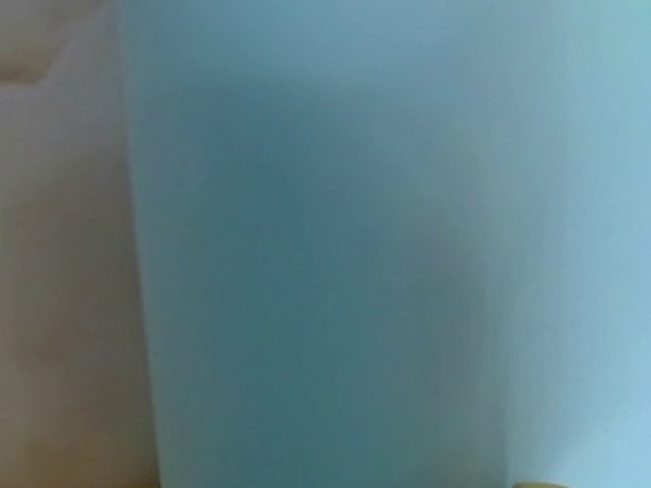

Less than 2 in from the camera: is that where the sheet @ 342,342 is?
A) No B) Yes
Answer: A
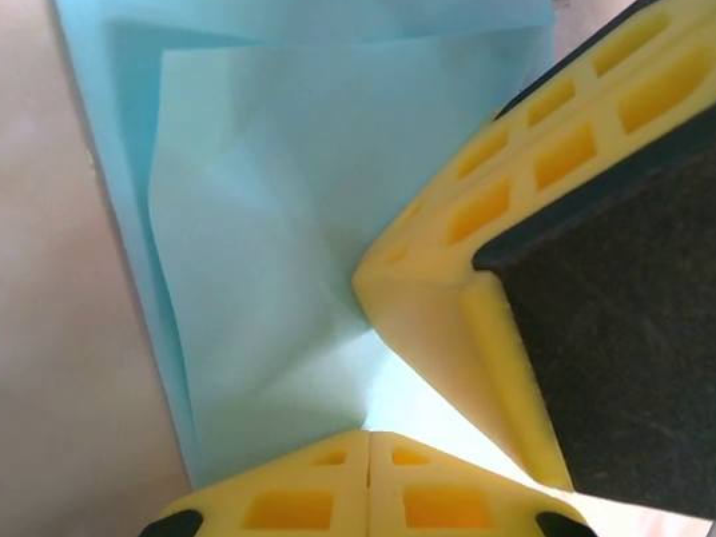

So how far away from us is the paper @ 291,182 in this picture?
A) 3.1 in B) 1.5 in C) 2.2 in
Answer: A
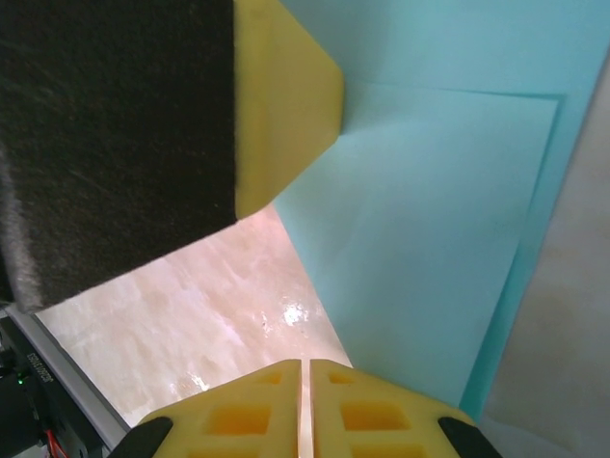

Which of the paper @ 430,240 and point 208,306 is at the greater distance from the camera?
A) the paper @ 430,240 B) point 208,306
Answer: B
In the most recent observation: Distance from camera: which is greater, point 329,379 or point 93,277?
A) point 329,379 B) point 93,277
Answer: A
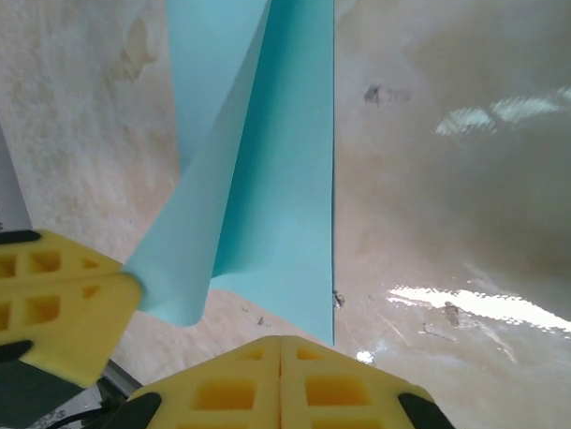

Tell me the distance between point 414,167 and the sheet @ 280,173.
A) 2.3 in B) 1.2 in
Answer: A
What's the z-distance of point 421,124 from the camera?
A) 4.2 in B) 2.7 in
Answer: A
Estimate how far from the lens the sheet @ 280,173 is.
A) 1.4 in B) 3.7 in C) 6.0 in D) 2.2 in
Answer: C
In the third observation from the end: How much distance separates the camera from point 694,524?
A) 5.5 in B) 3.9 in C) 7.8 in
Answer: C
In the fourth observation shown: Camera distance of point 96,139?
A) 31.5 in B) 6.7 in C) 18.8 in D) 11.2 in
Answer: D
